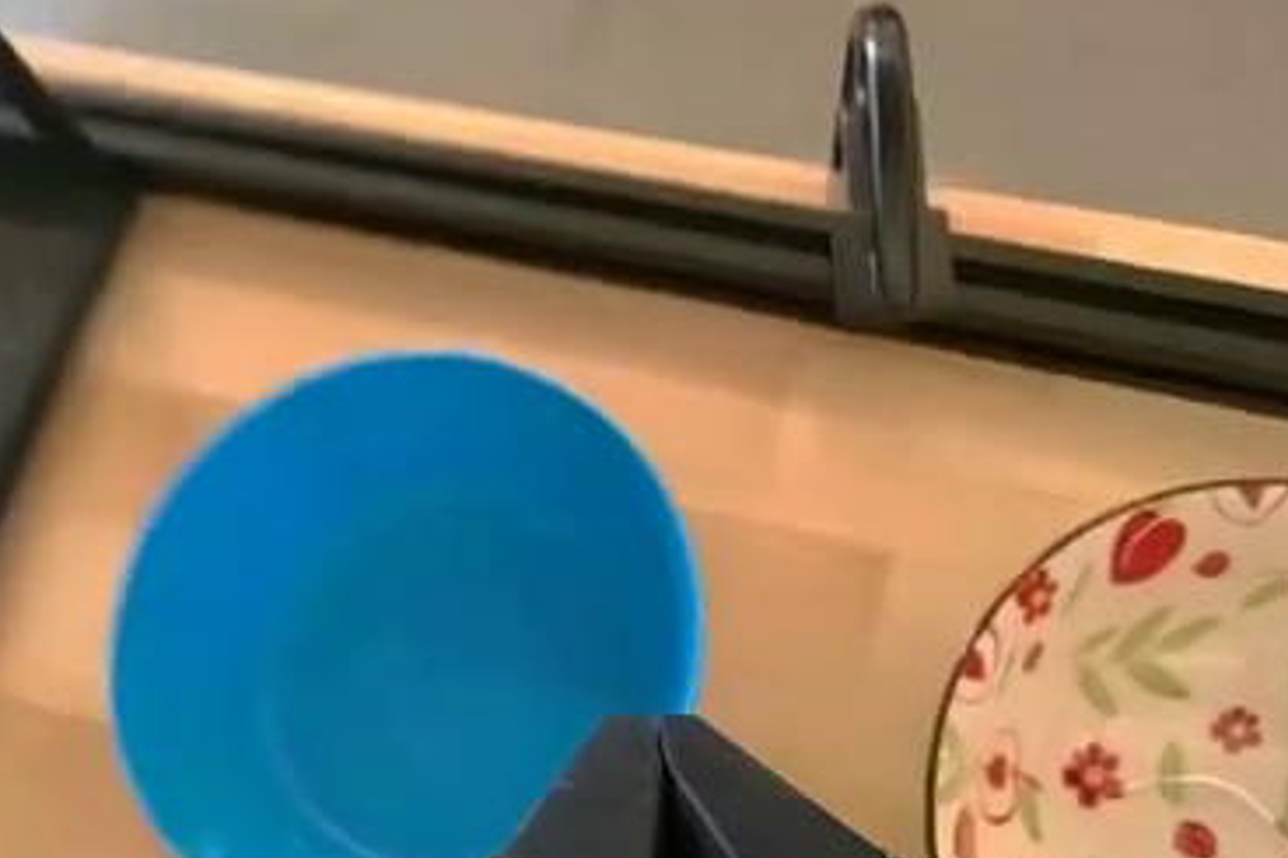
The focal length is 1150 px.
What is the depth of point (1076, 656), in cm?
22.6
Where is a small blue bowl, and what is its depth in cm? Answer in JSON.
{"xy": [414, 583], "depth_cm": 25.9}
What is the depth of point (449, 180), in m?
0.285
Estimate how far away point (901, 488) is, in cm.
26.0
